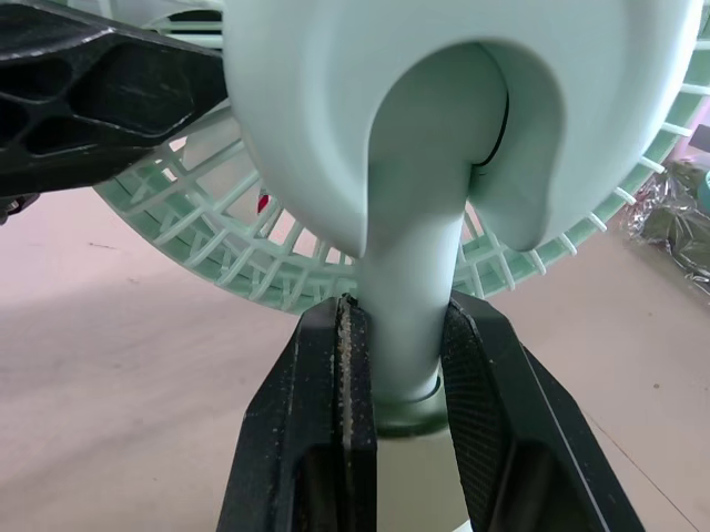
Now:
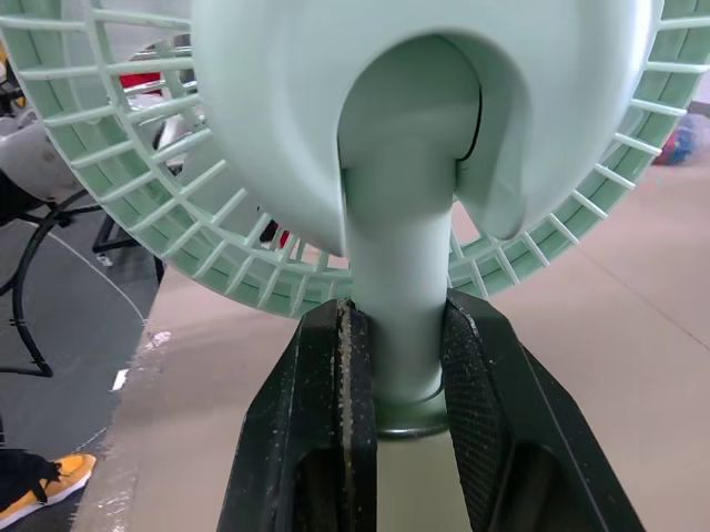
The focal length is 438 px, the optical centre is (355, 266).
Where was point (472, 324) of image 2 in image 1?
on the gripper
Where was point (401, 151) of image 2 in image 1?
moved
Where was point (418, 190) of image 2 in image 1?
moved
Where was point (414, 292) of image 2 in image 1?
moved
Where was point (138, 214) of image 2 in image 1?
moved
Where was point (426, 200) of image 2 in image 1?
moved
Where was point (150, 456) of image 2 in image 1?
out of view
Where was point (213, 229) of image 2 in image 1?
moved
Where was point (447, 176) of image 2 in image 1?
on the gripper
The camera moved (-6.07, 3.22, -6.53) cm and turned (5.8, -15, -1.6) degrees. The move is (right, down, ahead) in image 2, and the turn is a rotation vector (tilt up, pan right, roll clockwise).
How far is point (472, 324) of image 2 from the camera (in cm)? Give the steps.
Match in image 1: it moves with the camera, so can't triangulate
Depth ≈ 7.2 cm
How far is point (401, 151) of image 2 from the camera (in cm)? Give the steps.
Match in image 1: it moved, so can't triangulate
Depth ≈ 6.2 cm
